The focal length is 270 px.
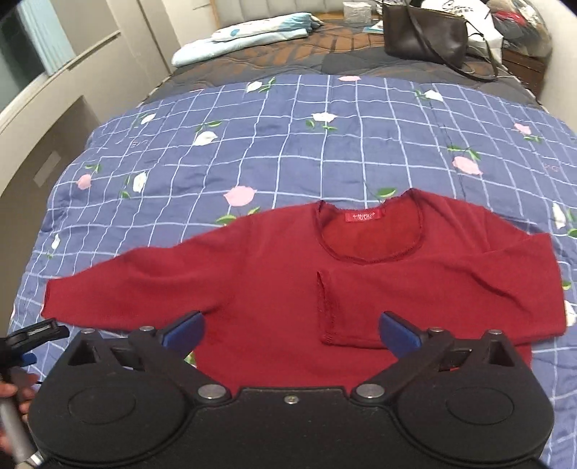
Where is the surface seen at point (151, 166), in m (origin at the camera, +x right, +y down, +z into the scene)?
(-0.298, -0.176, 0.499)

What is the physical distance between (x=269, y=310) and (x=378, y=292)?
12.5 cm

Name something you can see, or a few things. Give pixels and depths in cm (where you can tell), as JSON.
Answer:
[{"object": "blue checked floral quilt", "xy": [288, 144], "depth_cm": 45.0}, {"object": "dark handbag", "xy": [426, 34]}]

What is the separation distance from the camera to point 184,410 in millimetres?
48

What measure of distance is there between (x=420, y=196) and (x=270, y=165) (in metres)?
0.24

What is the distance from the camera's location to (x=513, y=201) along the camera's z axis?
1.048ft

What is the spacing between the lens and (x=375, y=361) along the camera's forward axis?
0.840 feet

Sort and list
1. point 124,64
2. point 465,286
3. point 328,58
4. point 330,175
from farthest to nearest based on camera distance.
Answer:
point 124,64 → point 328,58 → point 330,175 → point 465,286

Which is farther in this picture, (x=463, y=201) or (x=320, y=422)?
(x=463, y=201)

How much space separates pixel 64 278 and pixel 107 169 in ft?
0.93

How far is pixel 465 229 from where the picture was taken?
31.0 cm

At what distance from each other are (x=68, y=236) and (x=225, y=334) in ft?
1.62

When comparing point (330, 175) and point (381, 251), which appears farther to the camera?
point (330, 175)

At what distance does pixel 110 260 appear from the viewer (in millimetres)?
388

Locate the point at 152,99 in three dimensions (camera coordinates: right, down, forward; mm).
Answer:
(-543, -584, 830)

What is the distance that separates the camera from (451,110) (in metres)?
0.44

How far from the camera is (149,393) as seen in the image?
5.0 centimetres

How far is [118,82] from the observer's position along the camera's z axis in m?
1.08
